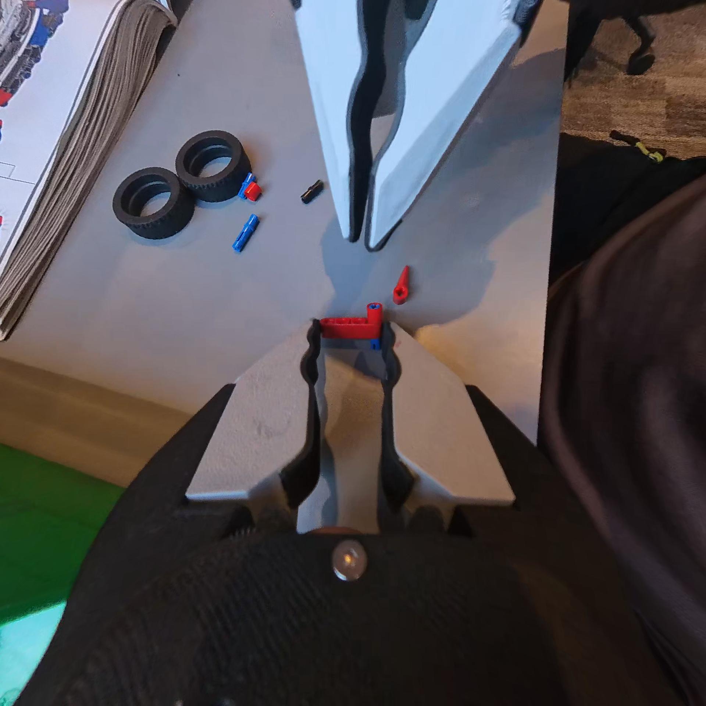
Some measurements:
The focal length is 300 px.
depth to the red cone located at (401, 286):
15 centimeters
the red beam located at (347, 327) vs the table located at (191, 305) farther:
the table
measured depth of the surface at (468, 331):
15 centimeters
